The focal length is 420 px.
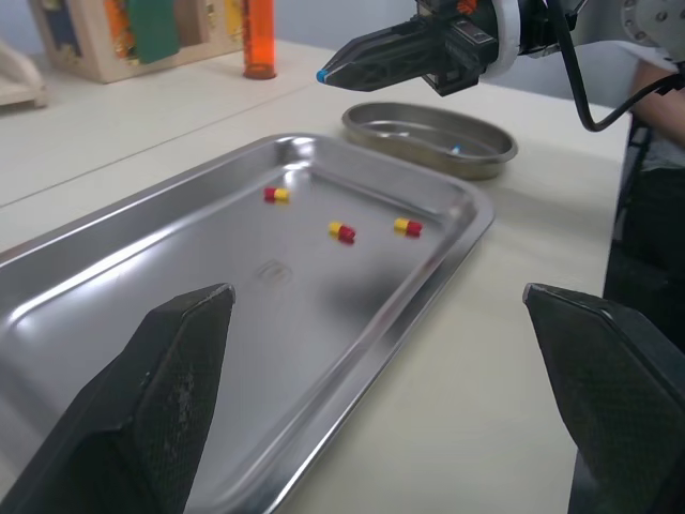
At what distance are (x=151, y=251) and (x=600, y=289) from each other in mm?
296

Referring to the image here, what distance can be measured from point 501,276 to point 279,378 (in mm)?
160

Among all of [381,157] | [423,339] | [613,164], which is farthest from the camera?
[613,164]

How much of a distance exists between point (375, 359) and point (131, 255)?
0.180m

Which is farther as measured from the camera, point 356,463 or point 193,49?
point 193,49

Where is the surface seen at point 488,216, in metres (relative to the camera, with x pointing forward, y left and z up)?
(0.287, -0.097, 0.028)

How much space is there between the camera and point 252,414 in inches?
7.39

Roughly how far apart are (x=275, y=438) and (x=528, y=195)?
0.981 feet

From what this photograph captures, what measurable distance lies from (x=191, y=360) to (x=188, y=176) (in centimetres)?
26.4

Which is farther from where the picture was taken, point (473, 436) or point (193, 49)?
point (193, 49)

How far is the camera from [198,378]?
3.02 inches

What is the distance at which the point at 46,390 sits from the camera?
19.2cm

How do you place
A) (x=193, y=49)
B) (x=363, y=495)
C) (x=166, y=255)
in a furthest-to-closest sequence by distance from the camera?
(x=193, y=49) → (x=166, y=255) → (x=363, y=495)

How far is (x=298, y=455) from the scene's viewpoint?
15.0cm

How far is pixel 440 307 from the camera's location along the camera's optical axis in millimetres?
251

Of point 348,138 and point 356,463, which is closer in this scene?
point 356,463

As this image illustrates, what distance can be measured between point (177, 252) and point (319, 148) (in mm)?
161

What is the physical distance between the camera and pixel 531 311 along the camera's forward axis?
0.100m

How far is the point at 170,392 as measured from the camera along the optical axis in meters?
0.066

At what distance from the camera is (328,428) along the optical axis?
0.158 m

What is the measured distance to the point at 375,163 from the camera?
13.85 inches

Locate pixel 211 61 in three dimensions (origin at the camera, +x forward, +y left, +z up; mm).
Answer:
(636, 203, 299)

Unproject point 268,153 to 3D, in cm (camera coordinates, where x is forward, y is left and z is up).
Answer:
(36.3, 6.6, 9.0)
